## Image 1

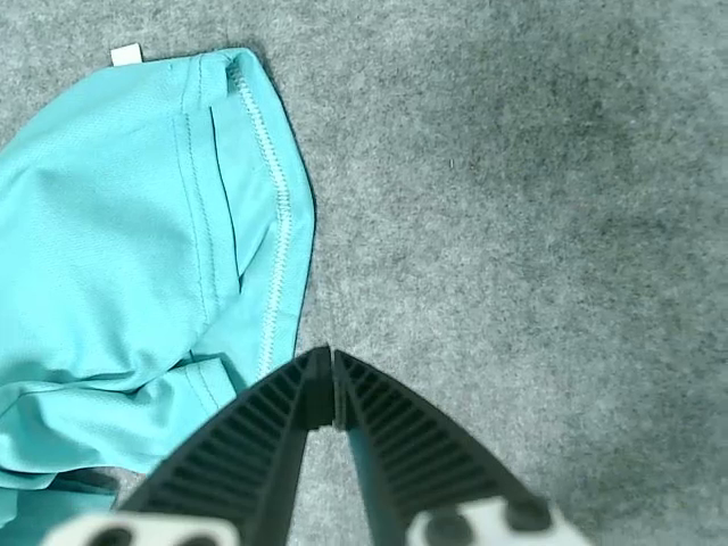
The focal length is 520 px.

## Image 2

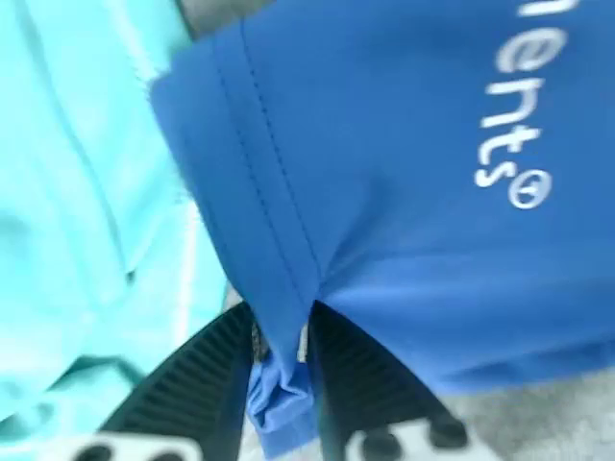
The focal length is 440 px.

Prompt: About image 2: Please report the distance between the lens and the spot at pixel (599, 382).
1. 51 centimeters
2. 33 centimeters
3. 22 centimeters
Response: 3.

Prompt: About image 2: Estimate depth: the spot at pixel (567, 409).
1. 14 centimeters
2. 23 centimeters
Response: 2.

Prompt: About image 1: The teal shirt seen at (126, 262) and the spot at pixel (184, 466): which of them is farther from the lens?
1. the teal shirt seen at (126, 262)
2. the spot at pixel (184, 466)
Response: 1.

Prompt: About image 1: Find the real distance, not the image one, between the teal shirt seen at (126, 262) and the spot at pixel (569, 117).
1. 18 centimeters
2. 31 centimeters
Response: 1.

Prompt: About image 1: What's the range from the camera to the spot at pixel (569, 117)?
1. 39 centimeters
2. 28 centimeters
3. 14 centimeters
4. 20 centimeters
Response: 4.

